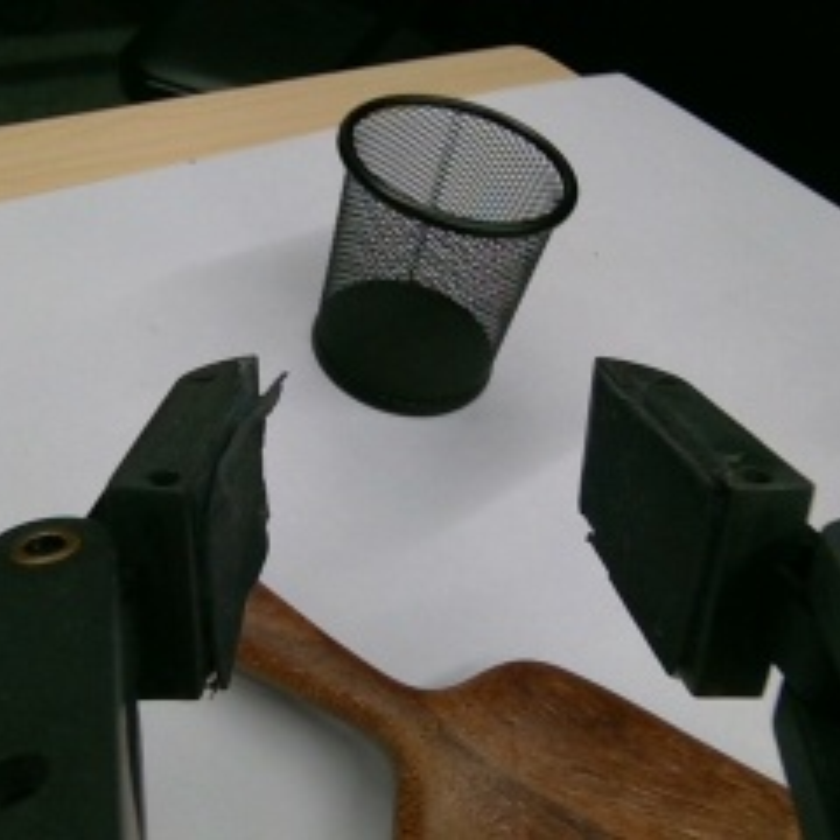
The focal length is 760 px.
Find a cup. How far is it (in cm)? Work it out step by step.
Location: (456, 183)
Edges: (423, 416), (466, 104)
Size in the image = √((466 - 423)² + (416 - 104)²) = 315 px
Actual size ≈ 12.8 cm
Distance = focal length · actual size / size in the image = 760 · 12.8 / 315 = 30.9 cm
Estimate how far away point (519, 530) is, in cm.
29.6
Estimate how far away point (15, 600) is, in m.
0.065
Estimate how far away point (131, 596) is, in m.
0.077
